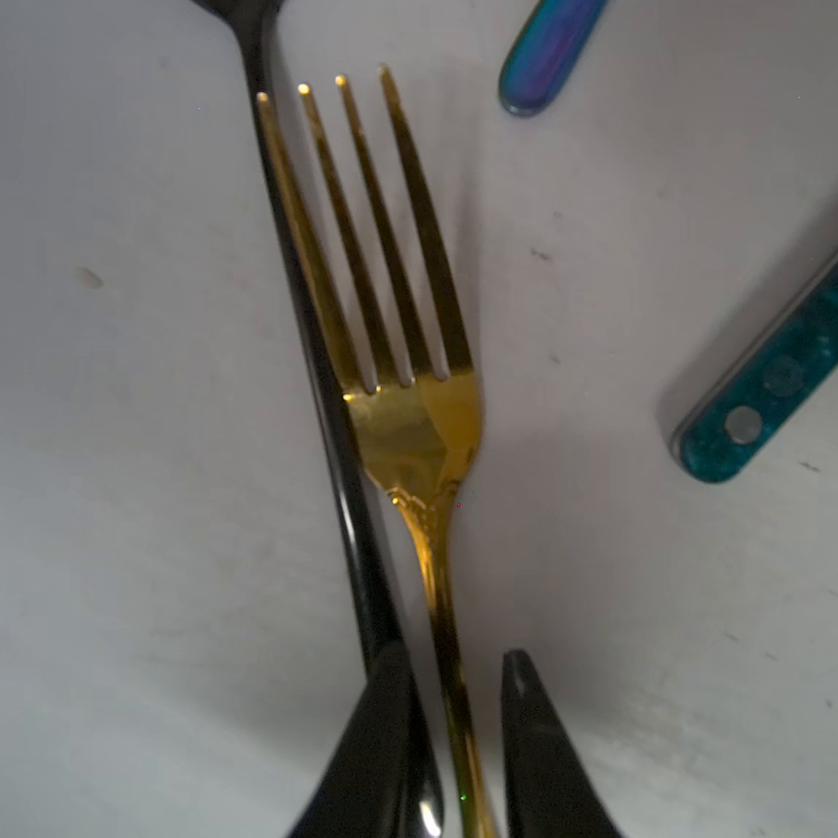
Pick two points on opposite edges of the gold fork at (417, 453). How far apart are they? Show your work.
Real size ≈ 2.3 cm
Endpoints: (367, 468), (480, 436)
Size in the image = √((480 - 367)² + (468 - 436)²) = 117 px
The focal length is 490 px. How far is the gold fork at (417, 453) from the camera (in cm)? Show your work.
Depth = focal length × real size / size in the image = 490 × 2.3 / 117 = 9.6 cm
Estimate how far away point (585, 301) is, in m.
0.097
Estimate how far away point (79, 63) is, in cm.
10.2
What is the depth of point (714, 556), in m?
0.097
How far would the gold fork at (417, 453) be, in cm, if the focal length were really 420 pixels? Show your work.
Depth = focal length × real size / size in the image = 420 × 2.3 / 117 = 8.3 cm
